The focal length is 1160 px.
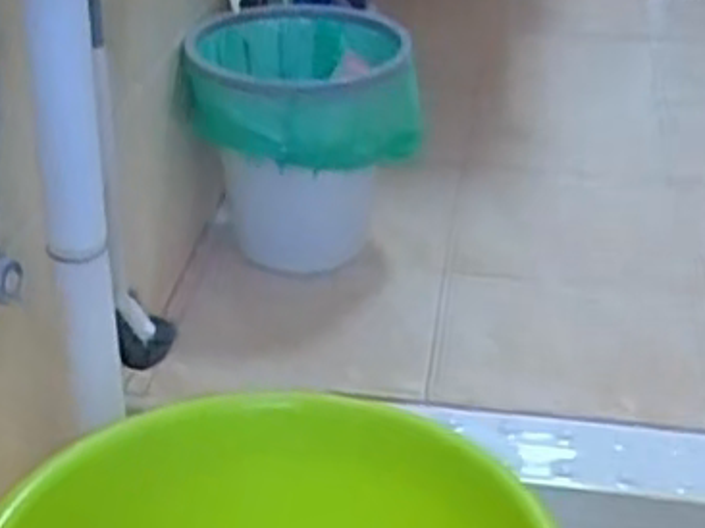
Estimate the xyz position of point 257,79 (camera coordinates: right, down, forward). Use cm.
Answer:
(-10.4, -19.9, 126.0)

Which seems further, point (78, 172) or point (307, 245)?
point (307, 245)

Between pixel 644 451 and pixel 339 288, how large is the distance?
0.43m

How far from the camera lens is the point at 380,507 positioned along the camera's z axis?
2.348 ft

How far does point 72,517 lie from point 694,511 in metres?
0.66

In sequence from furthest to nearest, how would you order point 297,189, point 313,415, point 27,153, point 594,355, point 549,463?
1. point 594,355
2. point 297,189
3. point 549,463
4. point 27,153
5. point 313,415

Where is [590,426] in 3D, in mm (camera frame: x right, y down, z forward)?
(244, 168, 1195)

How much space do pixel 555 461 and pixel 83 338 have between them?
49.1 cm

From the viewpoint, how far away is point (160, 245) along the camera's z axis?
1.41 meters

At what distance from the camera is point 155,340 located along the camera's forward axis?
44.39 inches

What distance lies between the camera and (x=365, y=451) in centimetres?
69.9

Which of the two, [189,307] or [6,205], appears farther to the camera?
[189,307]

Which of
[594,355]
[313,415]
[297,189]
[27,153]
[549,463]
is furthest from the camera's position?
[594,355]

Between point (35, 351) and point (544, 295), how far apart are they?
660 millimetres

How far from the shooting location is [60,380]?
970mm

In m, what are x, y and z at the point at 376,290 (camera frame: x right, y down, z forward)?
(0.029, 0.032, 1.417)

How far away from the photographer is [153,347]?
1.13 metres

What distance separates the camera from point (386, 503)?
2.344 feet

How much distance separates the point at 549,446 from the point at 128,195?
0.56 metres

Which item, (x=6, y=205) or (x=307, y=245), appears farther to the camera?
(x=307, y=245)

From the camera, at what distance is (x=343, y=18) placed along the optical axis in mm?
1340

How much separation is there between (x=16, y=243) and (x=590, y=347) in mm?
808

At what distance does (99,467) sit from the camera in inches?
26.31
